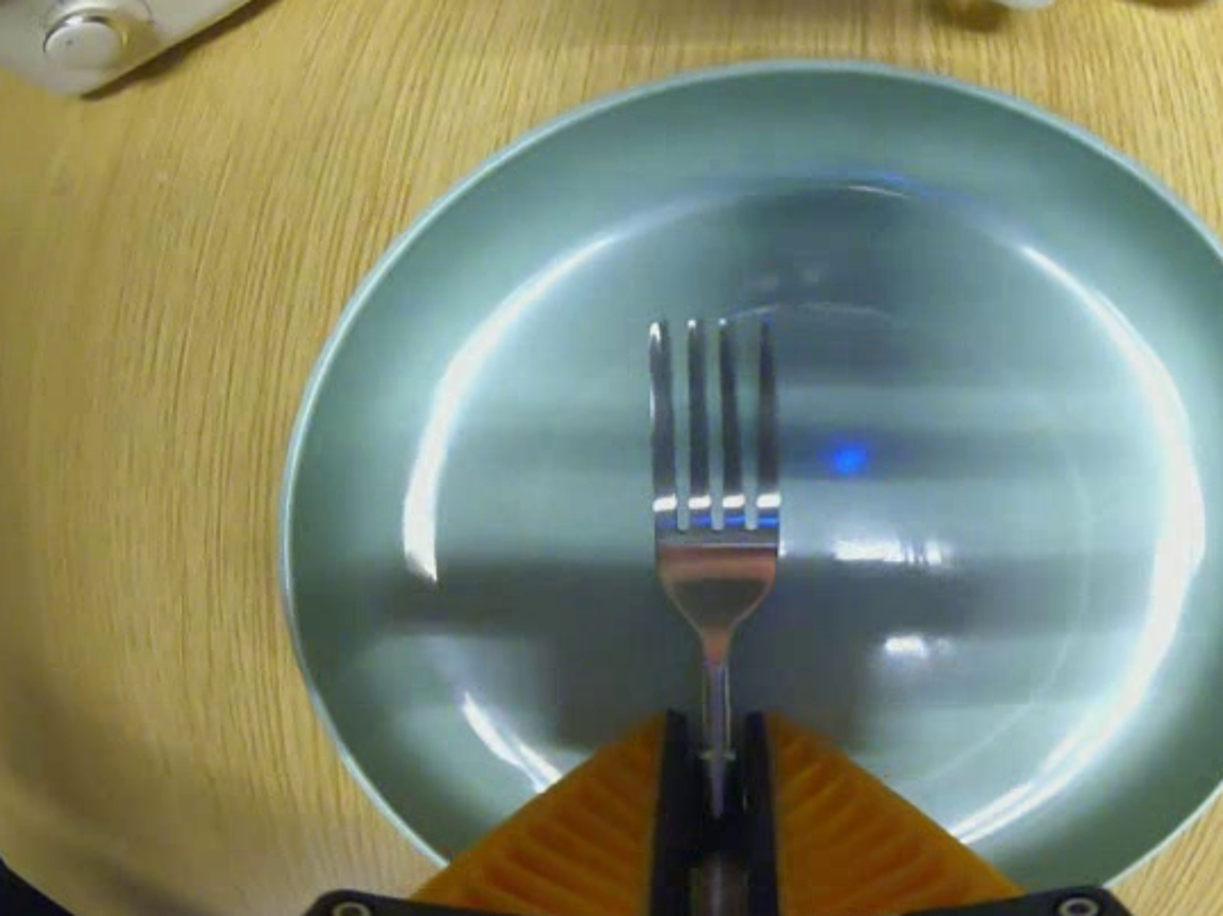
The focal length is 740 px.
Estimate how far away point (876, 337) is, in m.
0.15
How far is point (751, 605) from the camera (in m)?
0.14
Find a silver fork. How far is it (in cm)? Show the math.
Position in the image: (717, 517)
Opposite edges: (657, 568), (775, 565)
Span in pixels = sqrt((775 - 657)**2 + (568 - 565)**2) = 118 px
Physical span ~ 2.4 cm
Depth = focal length * physical span / span in pixels = 740 * 2.4 / 118 = 15.1 cm
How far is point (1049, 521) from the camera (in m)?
0.15
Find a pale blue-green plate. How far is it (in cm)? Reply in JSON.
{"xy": [1030, 626], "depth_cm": 14.7}
